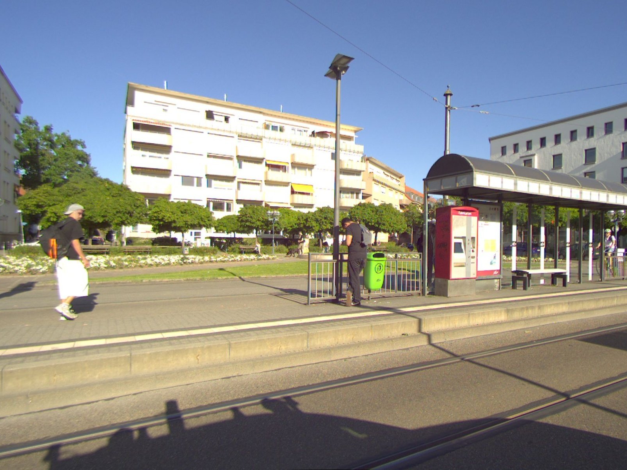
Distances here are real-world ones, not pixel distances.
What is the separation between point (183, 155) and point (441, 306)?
47114 mm

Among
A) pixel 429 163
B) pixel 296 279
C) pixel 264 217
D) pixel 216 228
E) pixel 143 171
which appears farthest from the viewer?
pixel 143 171

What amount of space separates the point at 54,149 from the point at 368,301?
235ft

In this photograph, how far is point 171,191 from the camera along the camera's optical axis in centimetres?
4784

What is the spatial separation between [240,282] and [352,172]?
50.5m

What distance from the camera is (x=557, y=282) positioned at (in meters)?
10.9

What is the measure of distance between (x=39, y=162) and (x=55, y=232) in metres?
69.6

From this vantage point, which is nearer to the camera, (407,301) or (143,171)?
(407,301)

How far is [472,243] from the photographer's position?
8633mm

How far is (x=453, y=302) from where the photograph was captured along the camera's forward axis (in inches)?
277

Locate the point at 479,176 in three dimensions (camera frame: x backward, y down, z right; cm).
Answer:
(-760, -112, 335)

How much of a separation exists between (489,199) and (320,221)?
2926cm

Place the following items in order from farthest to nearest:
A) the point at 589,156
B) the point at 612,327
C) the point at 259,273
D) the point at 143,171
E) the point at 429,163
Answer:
the point at 589,156
the point at 143,171
the point at 259,273
the point at 429,163
the point at 612,327

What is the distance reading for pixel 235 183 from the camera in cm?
5148

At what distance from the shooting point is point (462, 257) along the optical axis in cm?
840

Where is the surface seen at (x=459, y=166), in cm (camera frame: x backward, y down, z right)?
(-766, -132, 294)

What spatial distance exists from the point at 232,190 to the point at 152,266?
35266mm

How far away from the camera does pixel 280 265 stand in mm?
18261

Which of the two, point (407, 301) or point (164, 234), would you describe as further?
point (164, 234)

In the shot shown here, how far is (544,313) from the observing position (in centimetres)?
703

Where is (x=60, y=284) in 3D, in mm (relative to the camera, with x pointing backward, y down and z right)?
(-5895, 699, -3720)

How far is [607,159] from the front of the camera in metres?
46.3

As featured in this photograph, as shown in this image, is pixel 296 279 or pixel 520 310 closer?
pixel 520 310
